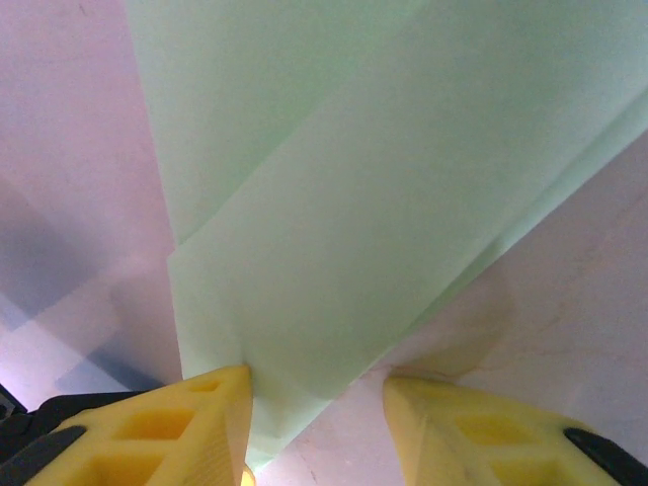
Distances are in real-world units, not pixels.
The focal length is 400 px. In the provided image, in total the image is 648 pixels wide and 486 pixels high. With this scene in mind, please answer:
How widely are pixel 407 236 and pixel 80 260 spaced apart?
4.21 inches

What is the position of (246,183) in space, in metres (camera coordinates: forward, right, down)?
(0.075, -0.014, -0.011)

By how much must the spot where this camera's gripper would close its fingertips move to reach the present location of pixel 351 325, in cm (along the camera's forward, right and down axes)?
(-1.1, 0.5, -1.6)

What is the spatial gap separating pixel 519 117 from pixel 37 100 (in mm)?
101

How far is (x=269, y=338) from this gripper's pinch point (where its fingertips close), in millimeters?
18

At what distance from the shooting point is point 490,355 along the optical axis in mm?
71

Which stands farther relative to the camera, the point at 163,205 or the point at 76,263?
the point at 76,263

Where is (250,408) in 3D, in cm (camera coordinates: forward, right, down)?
(9.4, -1.7, 3.9)

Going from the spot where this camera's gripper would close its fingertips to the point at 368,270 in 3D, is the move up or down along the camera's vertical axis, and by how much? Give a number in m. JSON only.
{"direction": "up", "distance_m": 0.029}

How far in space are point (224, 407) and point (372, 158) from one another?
0.168 ft

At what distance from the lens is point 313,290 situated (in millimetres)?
82

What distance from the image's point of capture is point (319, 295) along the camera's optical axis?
0.083 m

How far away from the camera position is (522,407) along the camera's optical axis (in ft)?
0.233

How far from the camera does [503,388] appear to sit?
0.073 meters

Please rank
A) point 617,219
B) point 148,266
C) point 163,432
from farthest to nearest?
point 148,266, point 163,432, point 617,219

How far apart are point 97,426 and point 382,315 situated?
0.052 m

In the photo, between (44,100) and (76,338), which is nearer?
(44,100)

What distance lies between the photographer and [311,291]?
0.083m

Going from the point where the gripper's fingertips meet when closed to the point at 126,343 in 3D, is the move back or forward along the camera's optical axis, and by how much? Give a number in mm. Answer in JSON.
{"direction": "forward", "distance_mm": 48}

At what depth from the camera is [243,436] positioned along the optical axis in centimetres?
8.7

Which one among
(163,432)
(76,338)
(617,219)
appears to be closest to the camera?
(617,219)

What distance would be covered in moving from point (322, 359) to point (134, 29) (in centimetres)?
7.7

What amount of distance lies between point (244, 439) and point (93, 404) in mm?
81

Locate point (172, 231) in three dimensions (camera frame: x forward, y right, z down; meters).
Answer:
(0.094, -0.035, -0.003)

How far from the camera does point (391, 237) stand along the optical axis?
6.7 cm

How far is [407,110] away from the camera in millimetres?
55
